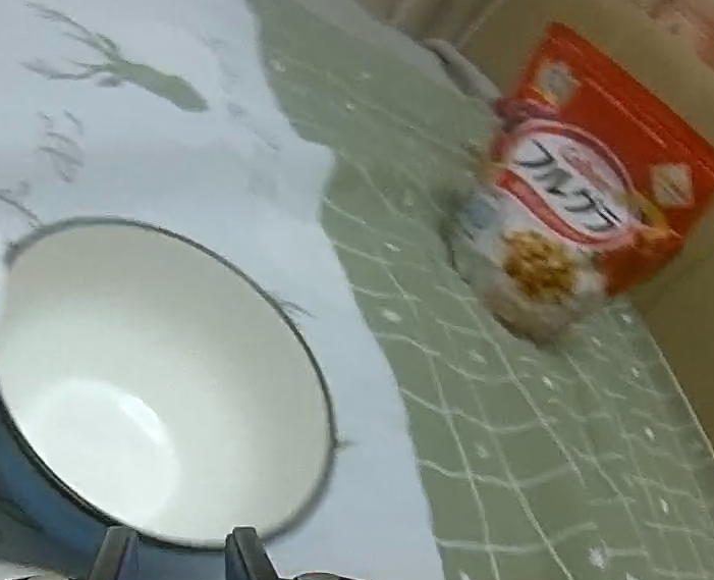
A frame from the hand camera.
Could you estimate how far the spot at pixel (464, 213) is from the camera? Measure in centimeters. 71.6
Check whether the distance from the camera to the blue enamel bowl near (166, 393) is below 20 cm. Yes or no? No.
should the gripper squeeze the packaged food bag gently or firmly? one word Gently
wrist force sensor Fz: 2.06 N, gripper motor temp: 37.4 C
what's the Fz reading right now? 2.06 N
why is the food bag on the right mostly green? It isn't green, the bag is mostly red with a pale lower part.
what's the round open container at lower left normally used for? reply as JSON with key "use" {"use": "holding or serving food"}
